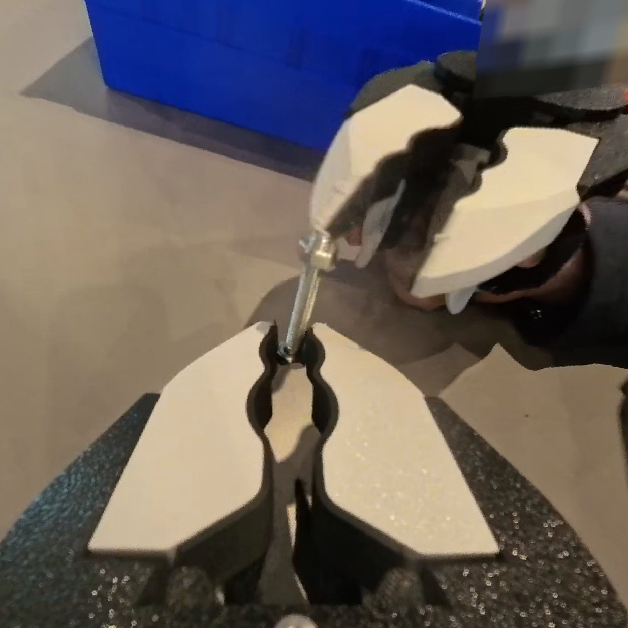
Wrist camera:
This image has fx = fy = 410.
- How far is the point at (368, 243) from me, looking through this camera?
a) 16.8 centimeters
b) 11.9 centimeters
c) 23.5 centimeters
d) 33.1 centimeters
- a) 16.8 centimeters
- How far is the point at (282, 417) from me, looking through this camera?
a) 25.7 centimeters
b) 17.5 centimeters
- b) 17.5 centimeters
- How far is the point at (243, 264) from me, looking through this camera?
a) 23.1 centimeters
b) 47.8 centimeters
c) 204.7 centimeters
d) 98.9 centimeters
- a) 23.1 centimeters
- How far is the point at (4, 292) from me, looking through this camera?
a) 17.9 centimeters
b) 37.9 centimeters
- a) 17.9 centimeters
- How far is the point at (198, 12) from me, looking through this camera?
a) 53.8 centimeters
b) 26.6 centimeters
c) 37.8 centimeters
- b) 26.6 centimeters
